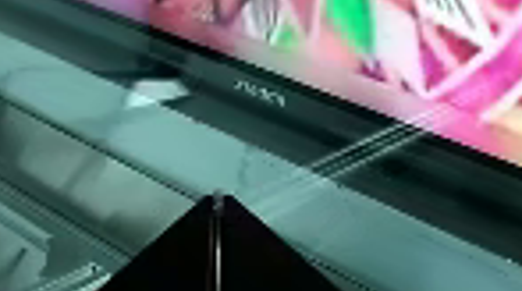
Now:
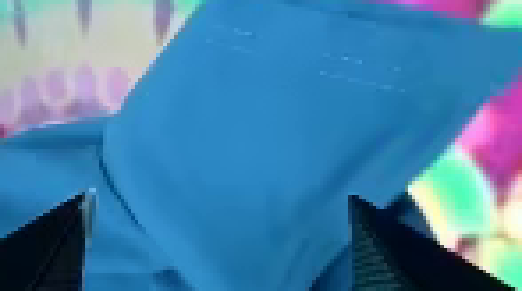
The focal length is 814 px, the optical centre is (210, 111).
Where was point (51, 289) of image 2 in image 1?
on the gripper
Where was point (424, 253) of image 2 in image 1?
on the gripper
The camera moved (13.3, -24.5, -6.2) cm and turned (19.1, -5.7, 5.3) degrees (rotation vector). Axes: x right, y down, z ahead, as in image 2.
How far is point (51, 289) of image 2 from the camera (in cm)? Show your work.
In image 1: it moves with the camera, so can't triangulate
Depth ≈ 16.3 cm
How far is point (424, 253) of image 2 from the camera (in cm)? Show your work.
In image 1: it moves with the camera, so can't triangulate
Depth ≈ 16.1 cm
